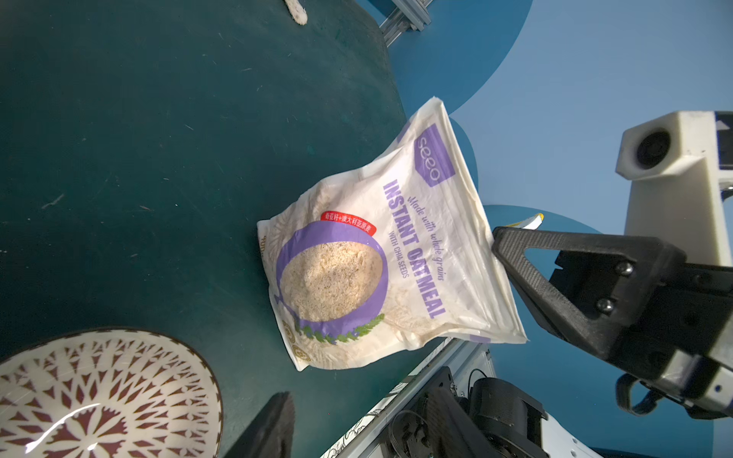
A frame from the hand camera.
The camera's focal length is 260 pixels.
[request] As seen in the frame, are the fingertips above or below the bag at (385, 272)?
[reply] Below
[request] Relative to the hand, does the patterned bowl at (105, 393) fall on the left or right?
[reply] Left
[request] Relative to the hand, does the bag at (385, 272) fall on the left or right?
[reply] Right
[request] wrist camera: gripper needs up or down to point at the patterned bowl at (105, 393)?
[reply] Down
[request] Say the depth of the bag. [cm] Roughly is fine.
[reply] 18 centimetres
